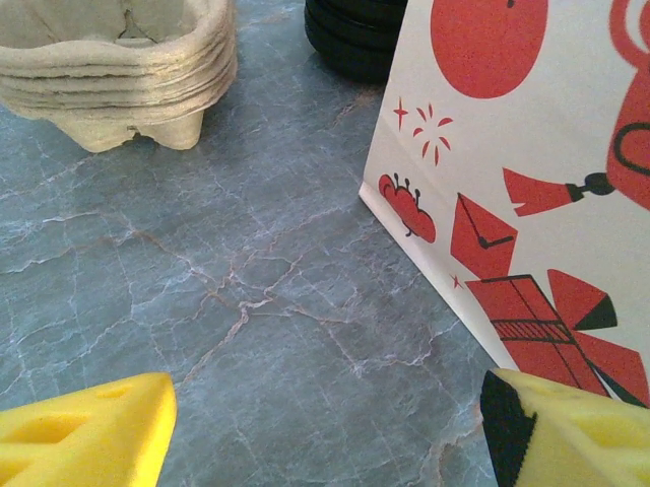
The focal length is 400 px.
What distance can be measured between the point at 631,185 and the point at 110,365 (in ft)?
0.574

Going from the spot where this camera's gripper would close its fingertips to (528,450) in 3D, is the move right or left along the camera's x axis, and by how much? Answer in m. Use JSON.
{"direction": "right", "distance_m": 0.037}

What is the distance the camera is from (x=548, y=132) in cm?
10.0

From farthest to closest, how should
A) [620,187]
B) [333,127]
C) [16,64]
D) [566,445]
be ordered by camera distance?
[333,127] > [16,64] > [620,187] > [566,445]

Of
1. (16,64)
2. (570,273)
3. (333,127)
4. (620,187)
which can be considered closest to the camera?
(620,187)

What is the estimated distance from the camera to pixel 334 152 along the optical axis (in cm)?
22.1

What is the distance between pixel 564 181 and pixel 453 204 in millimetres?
45

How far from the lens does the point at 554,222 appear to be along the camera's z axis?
11.0cm

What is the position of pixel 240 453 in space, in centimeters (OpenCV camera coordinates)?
(-2.9, 7.5, 14.2)

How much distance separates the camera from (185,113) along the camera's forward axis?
0.547 feet

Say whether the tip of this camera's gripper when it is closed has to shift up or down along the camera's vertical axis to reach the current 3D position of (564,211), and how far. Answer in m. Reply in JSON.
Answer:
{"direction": "up", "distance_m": 0.043}

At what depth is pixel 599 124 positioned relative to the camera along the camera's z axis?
8.8 centimetres

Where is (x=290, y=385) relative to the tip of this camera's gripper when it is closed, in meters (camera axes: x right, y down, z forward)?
(-0.013, 0.020, 0.062)

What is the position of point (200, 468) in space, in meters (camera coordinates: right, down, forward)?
(-0.042, 0.079, 0.139)

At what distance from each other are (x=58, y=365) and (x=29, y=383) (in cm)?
1.0

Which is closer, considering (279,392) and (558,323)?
(558,323)

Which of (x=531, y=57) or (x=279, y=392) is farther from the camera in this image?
(x=279, y=392)

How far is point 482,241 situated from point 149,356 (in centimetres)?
13.3

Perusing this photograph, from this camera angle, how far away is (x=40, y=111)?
0.155 meters

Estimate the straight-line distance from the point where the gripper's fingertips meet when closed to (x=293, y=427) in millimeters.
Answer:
65

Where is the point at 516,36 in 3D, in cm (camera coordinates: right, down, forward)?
(4.9, -5.2, 9.8)

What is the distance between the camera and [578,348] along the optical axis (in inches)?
4.86

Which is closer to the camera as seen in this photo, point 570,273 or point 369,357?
point 570,273

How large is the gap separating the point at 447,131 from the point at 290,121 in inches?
4.72

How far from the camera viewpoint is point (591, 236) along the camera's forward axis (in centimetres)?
10.2

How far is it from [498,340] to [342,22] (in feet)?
0.584

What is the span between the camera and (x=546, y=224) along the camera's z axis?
0.112 m
